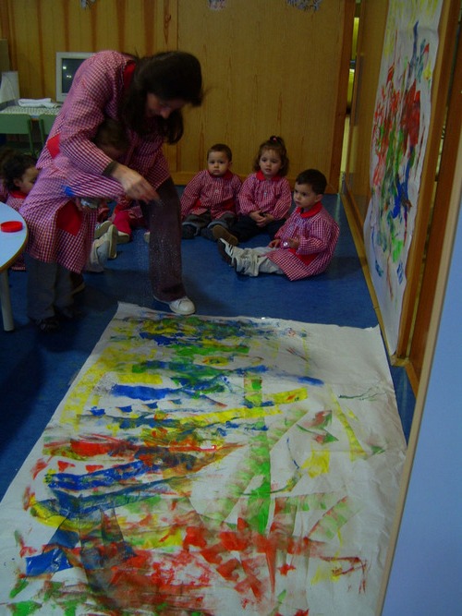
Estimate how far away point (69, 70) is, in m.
4.113
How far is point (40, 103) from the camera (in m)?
4.020
